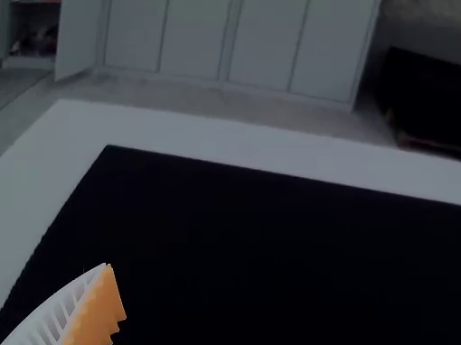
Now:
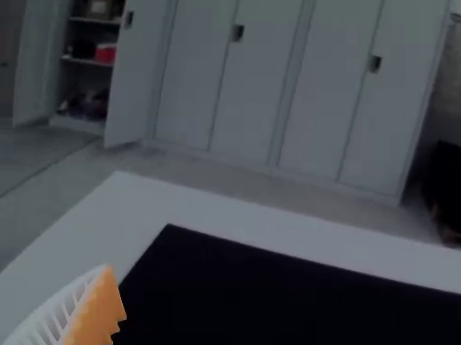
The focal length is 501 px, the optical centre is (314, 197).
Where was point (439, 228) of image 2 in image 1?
[395, 133]
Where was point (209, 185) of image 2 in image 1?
[160, 105]
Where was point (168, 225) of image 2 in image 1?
[108, 146]
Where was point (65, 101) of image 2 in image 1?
[17, 42]
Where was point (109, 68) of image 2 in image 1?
[58, 4]
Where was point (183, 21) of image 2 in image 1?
out of view
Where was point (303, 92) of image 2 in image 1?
[250, 6]
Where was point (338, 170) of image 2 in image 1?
[289, 80]
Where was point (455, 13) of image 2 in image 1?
out of view
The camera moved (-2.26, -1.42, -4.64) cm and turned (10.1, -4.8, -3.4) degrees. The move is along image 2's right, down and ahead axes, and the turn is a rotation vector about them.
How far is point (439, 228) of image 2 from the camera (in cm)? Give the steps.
Same point in image 1: (395, 133)
Lens distortion: small
With the camera's turn undone = (395, 133) rotated by (-10.1, 4.8, 3.4) degrees = (439, 228)
Disparity in x = 439 − 439 = 0 px, too small to triangulate
Depth by eye ≈ 345.6 cm
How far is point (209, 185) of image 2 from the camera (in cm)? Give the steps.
Same point in image 1: (160, 105)
Lens distortion: too large to triangulate
Depth by eye ≈ 326.8 cm
